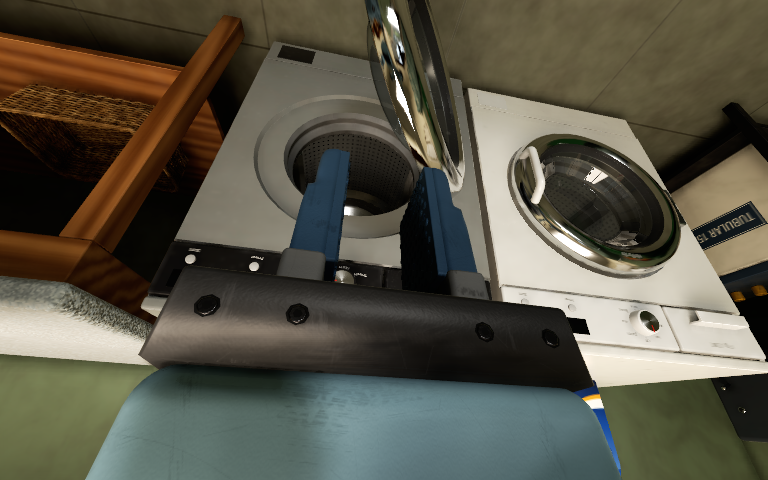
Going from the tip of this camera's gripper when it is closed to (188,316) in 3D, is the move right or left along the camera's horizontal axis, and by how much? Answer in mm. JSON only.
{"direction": "left", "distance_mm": 35}

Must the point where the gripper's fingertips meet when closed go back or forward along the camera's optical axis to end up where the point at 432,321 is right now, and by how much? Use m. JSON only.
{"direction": "back", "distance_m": 0.062}

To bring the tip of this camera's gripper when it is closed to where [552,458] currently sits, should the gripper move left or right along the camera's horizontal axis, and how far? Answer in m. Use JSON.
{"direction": "right", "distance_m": 0.034}

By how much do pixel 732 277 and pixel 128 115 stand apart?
1895 millimetres

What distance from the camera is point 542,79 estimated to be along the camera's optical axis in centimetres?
95.0

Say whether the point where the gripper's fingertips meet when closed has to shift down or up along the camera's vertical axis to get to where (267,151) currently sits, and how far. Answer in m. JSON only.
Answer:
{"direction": "up", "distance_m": 0.182}

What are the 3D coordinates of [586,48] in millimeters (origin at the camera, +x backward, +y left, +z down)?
(-865, -606, -573)

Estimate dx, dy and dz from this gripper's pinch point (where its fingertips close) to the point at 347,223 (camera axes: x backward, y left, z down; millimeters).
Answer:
(-473, 73, -13)

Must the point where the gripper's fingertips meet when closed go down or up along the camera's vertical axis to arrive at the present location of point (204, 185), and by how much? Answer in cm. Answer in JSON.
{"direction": "up", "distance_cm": 8.8}

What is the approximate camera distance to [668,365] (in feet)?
1.985

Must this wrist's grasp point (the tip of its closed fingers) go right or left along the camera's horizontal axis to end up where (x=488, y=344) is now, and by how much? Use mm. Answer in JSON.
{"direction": "right", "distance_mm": 27}

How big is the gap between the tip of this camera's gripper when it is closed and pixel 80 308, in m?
0.518

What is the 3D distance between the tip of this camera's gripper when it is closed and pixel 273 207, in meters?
0.503

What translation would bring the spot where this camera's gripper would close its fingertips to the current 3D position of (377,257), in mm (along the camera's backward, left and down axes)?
(-434, 10, 55)

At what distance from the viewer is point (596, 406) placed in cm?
80.9

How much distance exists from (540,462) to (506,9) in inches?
41.24

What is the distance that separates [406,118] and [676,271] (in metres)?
0.803

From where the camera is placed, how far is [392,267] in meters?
0.562

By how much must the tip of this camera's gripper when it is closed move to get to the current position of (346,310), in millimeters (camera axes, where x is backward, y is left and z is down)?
(65, 6, 37)

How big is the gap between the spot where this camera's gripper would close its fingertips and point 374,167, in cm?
93.8
